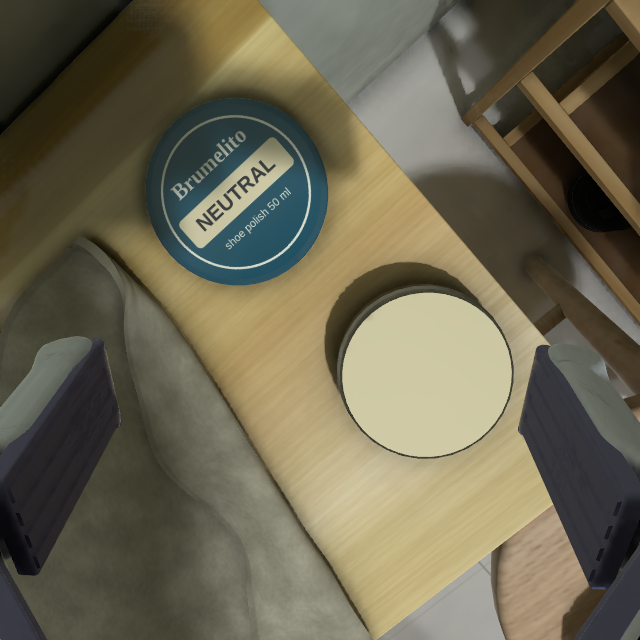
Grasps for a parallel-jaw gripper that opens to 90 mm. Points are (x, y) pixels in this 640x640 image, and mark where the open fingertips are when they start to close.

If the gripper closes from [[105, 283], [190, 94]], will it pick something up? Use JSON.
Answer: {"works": false, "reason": "slips"}

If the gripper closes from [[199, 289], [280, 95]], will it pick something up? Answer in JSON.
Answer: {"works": true}

